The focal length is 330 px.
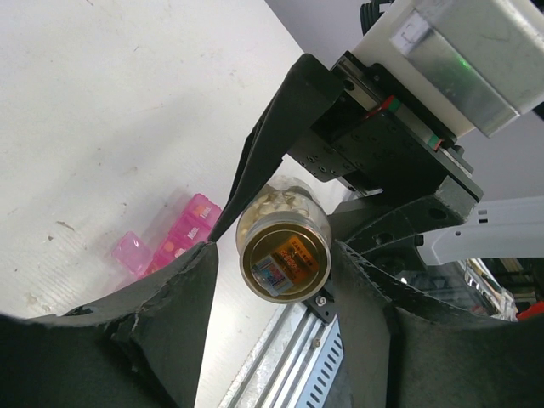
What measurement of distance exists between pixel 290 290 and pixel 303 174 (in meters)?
0.372

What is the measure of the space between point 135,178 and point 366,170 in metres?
0.264

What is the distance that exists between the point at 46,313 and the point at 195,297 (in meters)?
0.244

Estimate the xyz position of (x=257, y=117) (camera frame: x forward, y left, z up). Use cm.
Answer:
(48.5, 2.1, 13.0)

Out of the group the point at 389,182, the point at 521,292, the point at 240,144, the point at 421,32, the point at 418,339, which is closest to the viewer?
the point at 418,339

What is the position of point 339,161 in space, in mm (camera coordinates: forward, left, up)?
(192, -39, 27)

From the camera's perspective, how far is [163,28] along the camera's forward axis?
0.430 m

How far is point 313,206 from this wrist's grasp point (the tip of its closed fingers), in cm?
3.3

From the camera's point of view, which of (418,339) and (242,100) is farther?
(242,100)

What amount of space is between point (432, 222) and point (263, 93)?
0.405 meters

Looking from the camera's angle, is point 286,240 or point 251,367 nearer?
point 286,240

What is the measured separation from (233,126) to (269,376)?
1.046 ft

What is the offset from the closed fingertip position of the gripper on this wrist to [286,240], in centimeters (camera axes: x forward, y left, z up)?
(-0.7, -0.6, 0.4)

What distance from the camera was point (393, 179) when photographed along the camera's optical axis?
17.3 centimetres

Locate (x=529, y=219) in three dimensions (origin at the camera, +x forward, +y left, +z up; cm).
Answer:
(31.9, -24.9, -1.2)

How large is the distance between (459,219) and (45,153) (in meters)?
0.344

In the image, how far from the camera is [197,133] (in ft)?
1.367

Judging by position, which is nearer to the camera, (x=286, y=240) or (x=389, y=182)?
(x=286, y=240)

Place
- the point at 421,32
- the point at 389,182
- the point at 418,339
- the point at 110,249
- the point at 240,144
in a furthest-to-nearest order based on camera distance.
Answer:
the point at 240,144 > the point at 110,249 > the point at 389,182 > the point at 421,32 > the point at 418,339

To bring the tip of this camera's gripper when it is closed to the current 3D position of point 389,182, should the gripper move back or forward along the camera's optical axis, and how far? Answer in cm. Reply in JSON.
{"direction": "forward", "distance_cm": 2.8}

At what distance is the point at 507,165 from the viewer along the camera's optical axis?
59.7 cm

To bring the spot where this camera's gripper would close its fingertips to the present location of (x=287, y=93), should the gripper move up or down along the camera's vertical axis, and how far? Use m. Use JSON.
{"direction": "up", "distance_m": 0.066}

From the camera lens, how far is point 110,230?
326mm

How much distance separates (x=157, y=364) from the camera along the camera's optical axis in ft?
0.252

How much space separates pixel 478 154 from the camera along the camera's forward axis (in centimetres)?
60.8

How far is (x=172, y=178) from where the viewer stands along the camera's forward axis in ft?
1.246

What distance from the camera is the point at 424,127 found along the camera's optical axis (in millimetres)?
142
